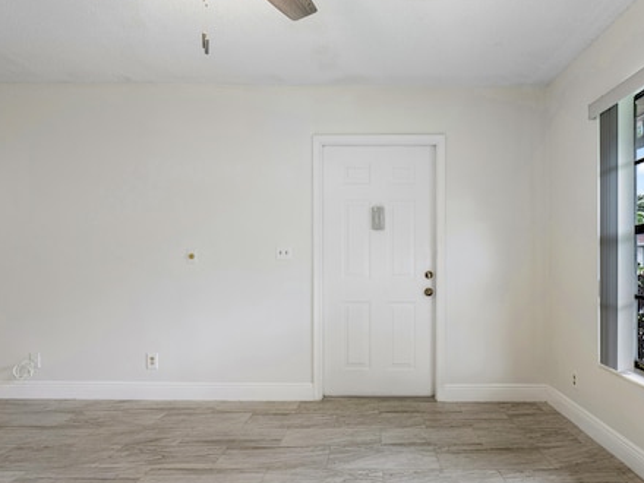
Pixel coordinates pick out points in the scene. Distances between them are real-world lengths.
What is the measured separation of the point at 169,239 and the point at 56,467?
1.78 m

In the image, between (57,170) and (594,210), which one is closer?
(594,210)

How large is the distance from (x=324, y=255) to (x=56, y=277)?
7.16 ft

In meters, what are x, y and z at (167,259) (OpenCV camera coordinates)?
(-1.24, 0.16, 3.82)

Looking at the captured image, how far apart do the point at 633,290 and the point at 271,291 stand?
2592 mm

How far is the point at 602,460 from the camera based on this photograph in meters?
2.29

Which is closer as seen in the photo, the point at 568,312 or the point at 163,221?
the point at 568,312

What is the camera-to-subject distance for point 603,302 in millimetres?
2534

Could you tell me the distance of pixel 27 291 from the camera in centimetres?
395

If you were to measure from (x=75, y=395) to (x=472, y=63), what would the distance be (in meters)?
4.04

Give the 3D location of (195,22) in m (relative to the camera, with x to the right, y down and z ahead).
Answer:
(-0.74, -1.30, 2.86)

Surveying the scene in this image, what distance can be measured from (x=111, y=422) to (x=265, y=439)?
119 centimetres

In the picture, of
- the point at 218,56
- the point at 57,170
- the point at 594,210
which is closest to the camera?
the point at 594,210

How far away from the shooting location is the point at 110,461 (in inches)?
104

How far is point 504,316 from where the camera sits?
344 cm

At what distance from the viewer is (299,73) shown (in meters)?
3.48

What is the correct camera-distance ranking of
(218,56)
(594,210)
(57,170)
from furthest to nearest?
(57,170) > (218,56) > (594,210)

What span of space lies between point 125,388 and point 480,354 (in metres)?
2.91

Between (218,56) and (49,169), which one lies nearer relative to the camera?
(218,56)

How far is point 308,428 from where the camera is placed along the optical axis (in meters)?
3.02

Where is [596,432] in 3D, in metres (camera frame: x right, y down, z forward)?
(1.74, 1.21, 2.55)

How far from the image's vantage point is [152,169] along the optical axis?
3865 mm

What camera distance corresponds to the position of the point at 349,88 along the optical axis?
369 cm
